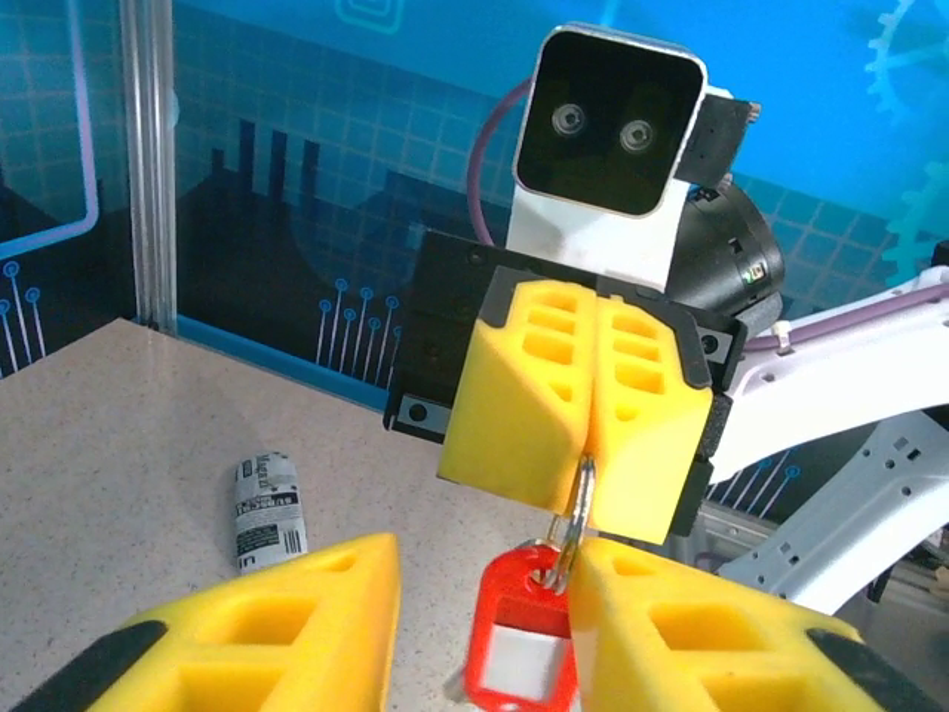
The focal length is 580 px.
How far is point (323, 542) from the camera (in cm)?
57.3
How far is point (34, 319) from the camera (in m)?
0.670
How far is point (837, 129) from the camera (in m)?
0.549
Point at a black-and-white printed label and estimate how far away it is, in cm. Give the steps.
Location: (269, 509)
Edges: (235, 516), (301, 505)
Size in pixels = √((301 − 235)² + (516 − 505)²) = 67 px
Actual size ≈ 6.0 cm
Depth = focal length × actual size ÷ size in pixels = 580 × 6.0 ÷ 67 = 51.9 cm
